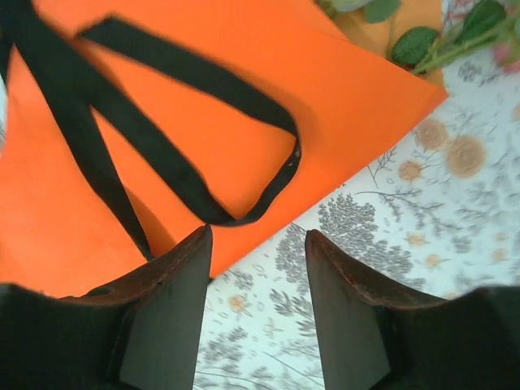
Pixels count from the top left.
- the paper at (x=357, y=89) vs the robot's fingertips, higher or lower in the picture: higher
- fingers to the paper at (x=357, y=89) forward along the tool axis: 137 millimetres
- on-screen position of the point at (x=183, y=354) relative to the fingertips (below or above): below
